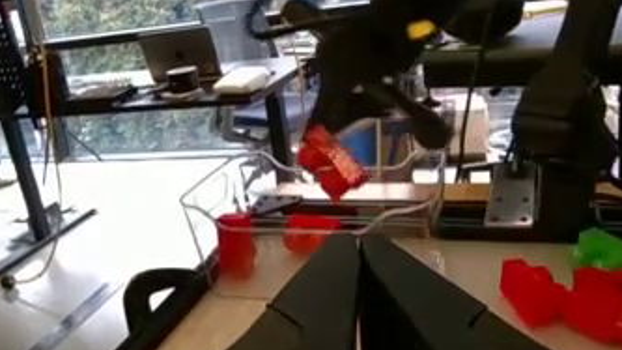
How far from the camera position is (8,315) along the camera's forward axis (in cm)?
232.8

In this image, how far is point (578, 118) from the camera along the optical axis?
596 mm

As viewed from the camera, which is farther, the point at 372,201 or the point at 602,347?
the point at 372,201

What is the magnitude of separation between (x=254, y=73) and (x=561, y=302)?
181.1cm

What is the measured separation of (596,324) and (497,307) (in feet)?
0.279

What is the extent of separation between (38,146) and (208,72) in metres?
1.539

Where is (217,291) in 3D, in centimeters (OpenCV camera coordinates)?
(-9.9, 12.2, 63.6)

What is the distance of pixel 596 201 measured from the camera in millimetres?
685

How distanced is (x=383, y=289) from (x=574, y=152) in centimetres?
58.8

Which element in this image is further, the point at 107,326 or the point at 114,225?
the point at 114,225

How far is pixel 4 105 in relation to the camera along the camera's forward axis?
224.1 centimetres

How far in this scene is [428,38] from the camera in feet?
1.615

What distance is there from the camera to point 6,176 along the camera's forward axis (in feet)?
12.269

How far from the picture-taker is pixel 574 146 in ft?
2.003

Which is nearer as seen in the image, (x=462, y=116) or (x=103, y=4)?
(x=462, y=116)

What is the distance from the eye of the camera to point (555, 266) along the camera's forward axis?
604 millimetres

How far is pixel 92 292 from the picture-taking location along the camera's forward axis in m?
2.417

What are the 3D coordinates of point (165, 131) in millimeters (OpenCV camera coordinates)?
(-861, -254, 3525)

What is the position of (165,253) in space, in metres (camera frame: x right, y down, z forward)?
(-0.648, 0.346, 2.660)

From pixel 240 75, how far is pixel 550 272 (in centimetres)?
176.6

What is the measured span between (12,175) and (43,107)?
175.0 centimetres

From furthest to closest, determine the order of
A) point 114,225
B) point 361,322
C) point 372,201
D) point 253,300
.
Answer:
point 114,225 > point 372,201 > point 253,300 > point 361,322

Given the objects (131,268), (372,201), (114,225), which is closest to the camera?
(372,201)
